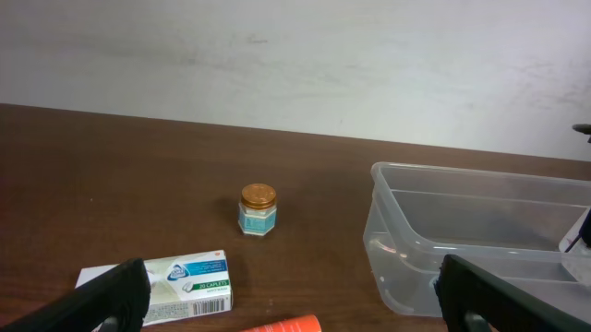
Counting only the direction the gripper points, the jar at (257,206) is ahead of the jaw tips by 208 millimetres.
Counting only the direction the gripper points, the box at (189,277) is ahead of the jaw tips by 120 millimetres.
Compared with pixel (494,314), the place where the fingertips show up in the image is higher.
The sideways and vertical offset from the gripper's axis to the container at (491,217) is 242 millimetres to the right and 146 millimetres down.
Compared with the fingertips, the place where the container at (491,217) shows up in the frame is higher.
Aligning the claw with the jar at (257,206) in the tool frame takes 43 millimetres to the left and 113 millimetres down.
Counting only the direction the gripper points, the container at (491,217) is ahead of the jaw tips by 234 millimetres.
